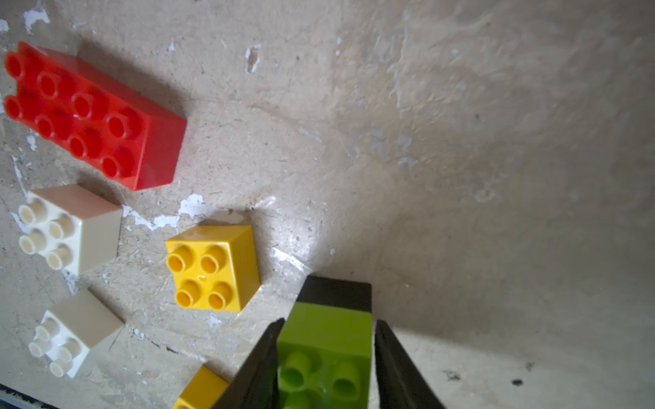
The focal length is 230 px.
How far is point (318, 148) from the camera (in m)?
0.10
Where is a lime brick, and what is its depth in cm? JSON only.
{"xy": [324, 339], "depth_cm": 7.8}
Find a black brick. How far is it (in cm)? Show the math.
Position in the image: (337, 288)
Endpoints: (301, 287), (371, 298)
Size in the image = sqrt((371 - 301)^2 + (298 - 287)^2) = 71 px
Actual size: about 3.1 cm
Depth = focal length * actual size / size in the image = 230 * 3.1 / 71 = 10.0 cm
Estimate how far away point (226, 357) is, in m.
0.14
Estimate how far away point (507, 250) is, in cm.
9.3
